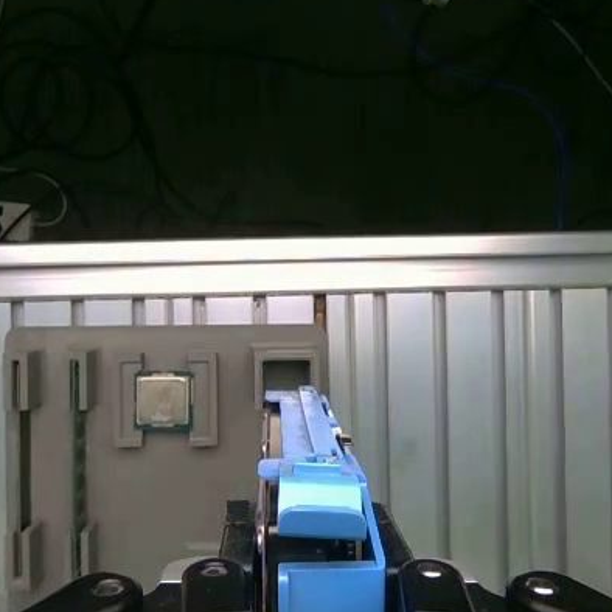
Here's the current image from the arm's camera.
Question: Determine the physical width of the processor chip.
Options: 2.1 inches | 1.4 inches | 3.2 inches
Answer: 1.4 inches

Question: What's the depth to the processor chip?
Options: 15.1 inches | 9.3 inches
Answer: 15.1 inches

